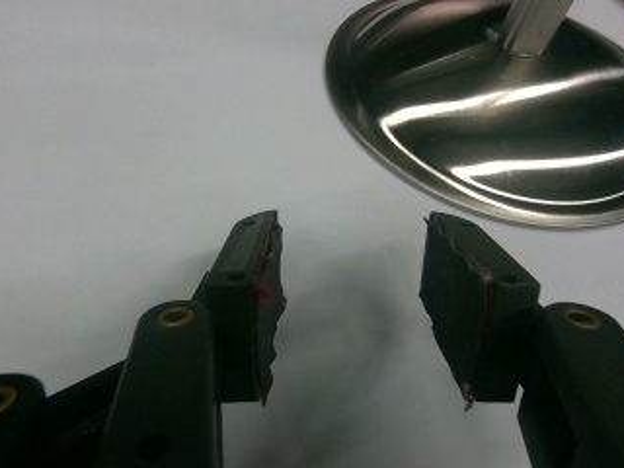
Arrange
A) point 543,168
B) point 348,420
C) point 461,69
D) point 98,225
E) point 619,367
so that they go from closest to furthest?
point 619,367 < point 348,420 < point 98,225 < point 543,168 < point 461,69

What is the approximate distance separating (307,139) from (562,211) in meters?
0.09

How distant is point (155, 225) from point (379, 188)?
7.2 cm

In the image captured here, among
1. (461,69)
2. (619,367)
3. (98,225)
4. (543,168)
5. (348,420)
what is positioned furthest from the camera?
(461,69)

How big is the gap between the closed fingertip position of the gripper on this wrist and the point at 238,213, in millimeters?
40

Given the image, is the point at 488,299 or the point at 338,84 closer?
the point at 488,299

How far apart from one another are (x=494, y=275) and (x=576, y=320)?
13 millimetres

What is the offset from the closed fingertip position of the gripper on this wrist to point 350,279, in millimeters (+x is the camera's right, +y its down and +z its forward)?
(1, 11, 11)

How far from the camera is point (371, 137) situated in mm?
152

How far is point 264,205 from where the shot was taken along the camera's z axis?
134 millimetres

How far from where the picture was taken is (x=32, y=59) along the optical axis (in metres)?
0.16

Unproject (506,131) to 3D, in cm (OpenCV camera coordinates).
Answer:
(7.2, -3.8, 15.6)

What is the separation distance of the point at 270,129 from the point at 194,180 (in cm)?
3.4

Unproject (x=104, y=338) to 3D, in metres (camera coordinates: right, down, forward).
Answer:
(-0.053, 0.027, 0.107)

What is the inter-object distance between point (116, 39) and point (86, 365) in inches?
5.35

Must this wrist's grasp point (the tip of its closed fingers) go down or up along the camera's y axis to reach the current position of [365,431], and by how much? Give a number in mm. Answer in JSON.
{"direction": "down", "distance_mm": 45}

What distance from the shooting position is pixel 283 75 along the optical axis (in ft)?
0.56

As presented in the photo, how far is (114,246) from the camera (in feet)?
0.40

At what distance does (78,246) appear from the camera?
121mm

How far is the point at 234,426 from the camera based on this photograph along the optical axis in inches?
3.88

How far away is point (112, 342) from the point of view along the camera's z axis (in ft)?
0.35

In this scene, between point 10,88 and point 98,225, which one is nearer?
point 98,225

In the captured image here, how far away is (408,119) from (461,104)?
0.076 feet

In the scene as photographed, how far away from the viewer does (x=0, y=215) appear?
4.90 inches

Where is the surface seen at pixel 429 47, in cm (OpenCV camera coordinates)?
(4.9, -7.8, 17.6)

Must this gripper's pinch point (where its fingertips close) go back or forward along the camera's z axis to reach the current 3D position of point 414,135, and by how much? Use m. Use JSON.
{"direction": "forward", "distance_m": 0.041}

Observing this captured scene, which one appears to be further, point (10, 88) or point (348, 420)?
point (10, 88)
